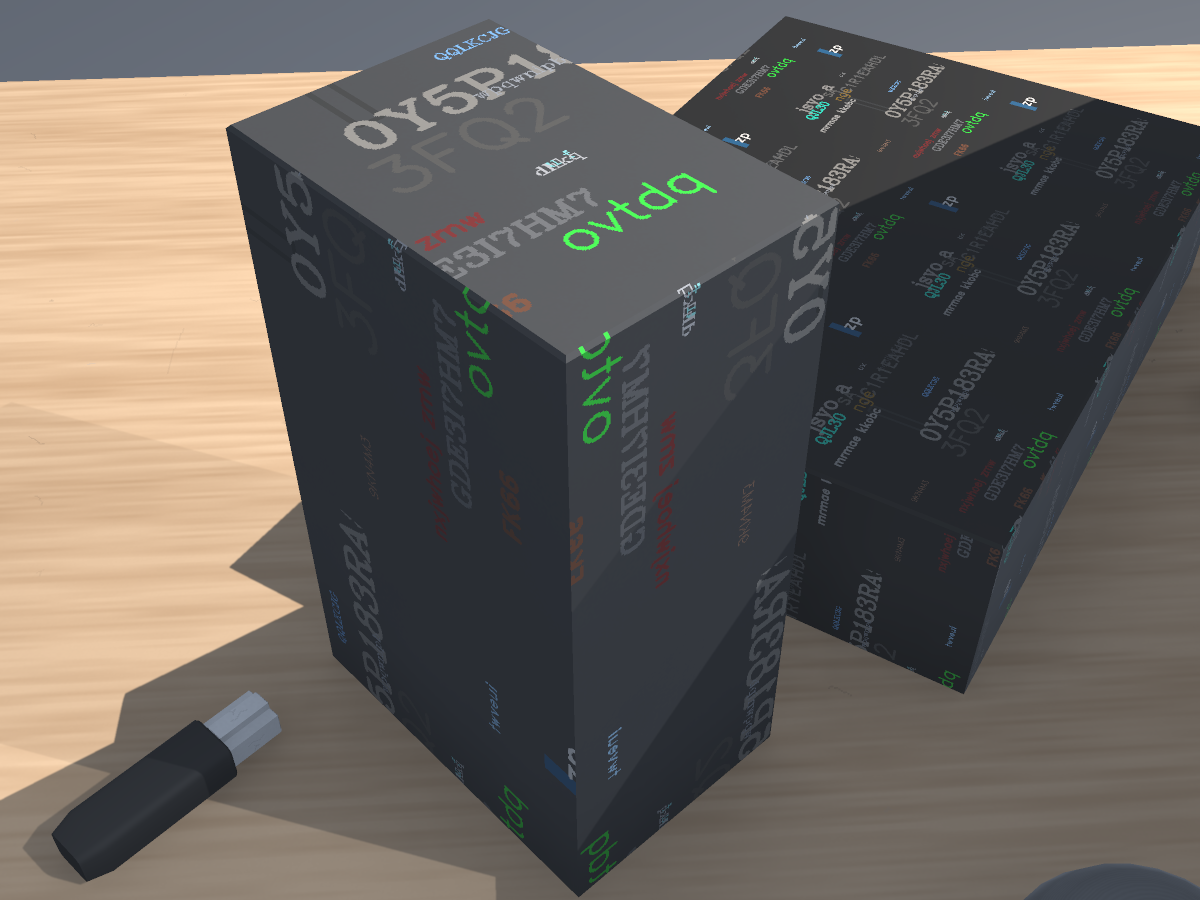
The image puts the box seen at 543,421 at a depth of 24 centimeters.
Relative to the camera, pixel 287,731 sits at a depth of 37 centimeters.
Between the plug seen at 163,787 and pixel 972,109, the greater distance from the camera belongs to pixel 972,109.
The depth at pixel 465,492 is 27 centimeters.
The distance from the camera to pixel 136,722 is 37 centimeters.
As the crow flies, pixel 455,717 to the box seen at 543,421 is 12 centimeters.
Measured from the camera, pixel 432,485 is 28 centimeters away.
Measured from the camera, the farther of pixel 885,13 and pixel 455,717 is pixel 885,13.
